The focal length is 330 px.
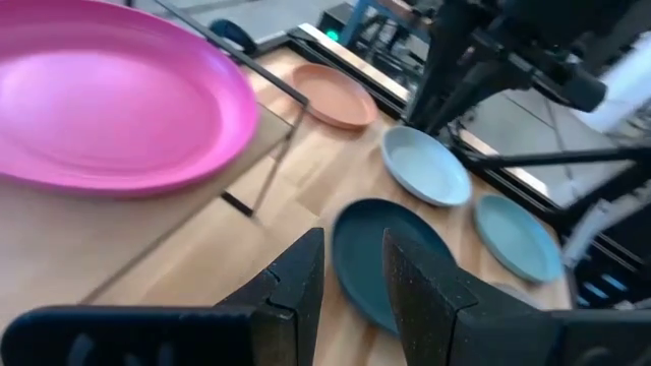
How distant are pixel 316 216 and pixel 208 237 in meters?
0.148

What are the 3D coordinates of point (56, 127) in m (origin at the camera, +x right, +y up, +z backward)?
(-0.171, 0.037, -0.205)

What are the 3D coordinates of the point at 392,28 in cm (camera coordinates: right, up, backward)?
(61.0, 148.5, -309.8)

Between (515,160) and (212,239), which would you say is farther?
(515,160)

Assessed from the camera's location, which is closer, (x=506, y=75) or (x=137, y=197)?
(x=137, y=197)

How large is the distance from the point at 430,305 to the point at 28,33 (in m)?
0.313

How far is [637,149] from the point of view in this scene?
58.0 centimetres

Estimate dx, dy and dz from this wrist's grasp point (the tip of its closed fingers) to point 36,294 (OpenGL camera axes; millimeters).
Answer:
(-142, -30, -38)

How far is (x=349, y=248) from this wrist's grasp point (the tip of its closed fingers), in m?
0.324

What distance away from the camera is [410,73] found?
290.0cm

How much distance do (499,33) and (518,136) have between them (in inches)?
147.27

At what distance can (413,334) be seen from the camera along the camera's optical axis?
0.078 m

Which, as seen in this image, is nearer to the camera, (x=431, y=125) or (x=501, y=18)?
(x=501, y=18)

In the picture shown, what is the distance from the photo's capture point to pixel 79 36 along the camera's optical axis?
0.252m

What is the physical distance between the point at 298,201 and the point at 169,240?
6.77 inches

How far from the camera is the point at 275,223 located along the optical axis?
41.5 cm

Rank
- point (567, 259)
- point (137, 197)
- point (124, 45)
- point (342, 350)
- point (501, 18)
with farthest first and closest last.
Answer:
1. point (567, 259)
2. point (342, 350)
3. point (124, 45)
4. point (501, 18)
5. point (137, 197)

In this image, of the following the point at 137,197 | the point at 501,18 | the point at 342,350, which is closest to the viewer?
the point at 137,197

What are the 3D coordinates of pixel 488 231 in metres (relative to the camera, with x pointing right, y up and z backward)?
(0.295, -0.083, -0.599)

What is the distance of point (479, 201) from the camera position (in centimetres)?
63.3

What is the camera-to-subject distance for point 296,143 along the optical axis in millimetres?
534

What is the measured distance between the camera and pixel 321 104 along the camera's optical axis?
0.645 metres

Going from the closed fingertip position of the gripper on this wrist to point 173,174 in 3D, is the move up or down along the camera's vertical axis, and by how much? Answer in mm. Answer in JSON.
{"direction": "up", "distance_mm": 26}

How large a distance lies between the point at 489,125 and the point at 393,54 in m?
1.235

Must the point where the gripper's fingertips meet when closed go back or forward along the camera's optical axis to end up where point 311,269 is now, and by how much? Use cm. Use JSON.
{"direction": "back", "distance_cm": 3.6}

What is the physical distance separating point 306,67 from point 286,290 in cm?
67.5

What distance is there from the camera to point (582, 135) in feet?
13.936
